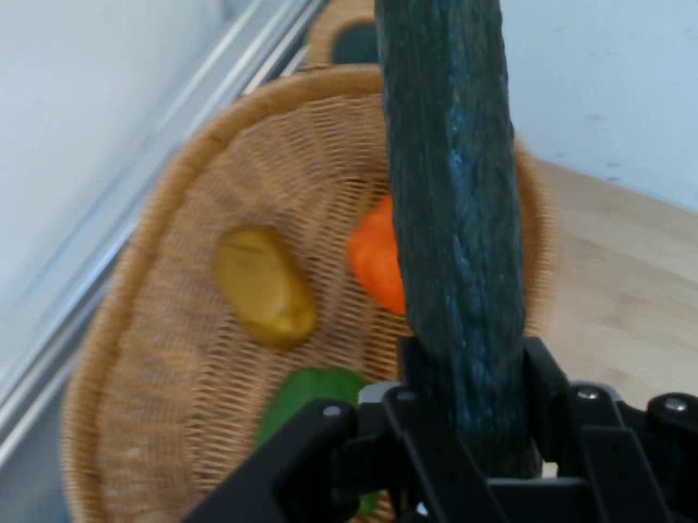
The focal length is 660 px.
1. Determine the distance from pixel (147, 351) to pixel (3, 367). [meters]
0.154 m
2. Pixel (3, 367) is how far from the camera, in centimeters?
52.7 cm
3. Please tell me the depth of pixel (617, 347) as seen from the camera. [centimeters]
39.5 cm
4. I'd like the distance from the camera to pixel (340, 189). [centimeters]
48.2 cm
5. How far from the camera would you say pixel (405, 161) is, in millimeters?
159 mm
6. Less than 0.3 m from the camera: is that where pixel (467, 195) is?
yes
